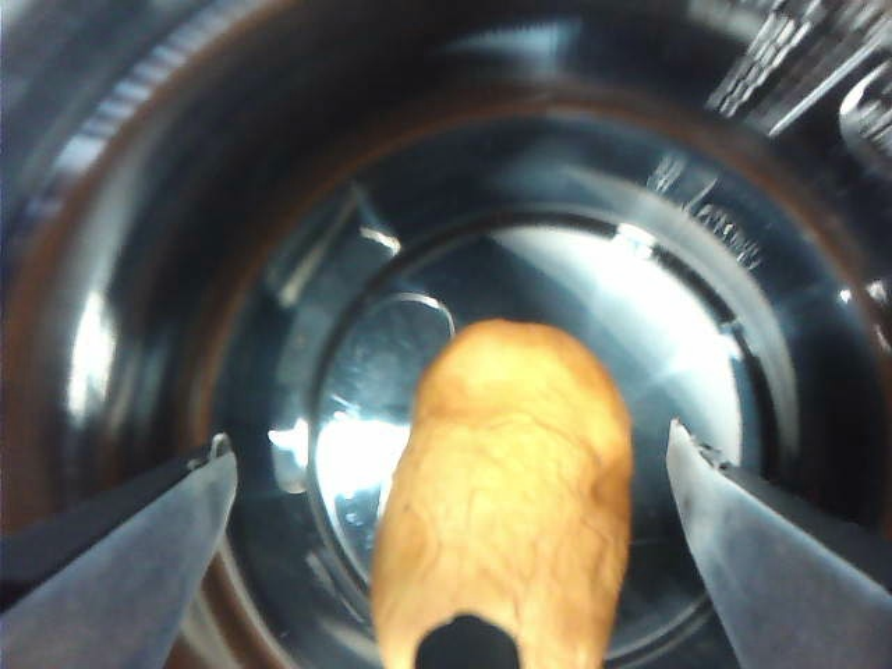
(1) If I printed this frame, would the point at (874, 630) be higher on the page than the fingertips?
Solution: No.
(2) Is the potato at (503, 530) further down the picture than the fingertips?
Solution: Yes.
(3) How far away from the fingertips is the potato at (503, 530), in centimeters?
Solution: About 2.8 centimeters.
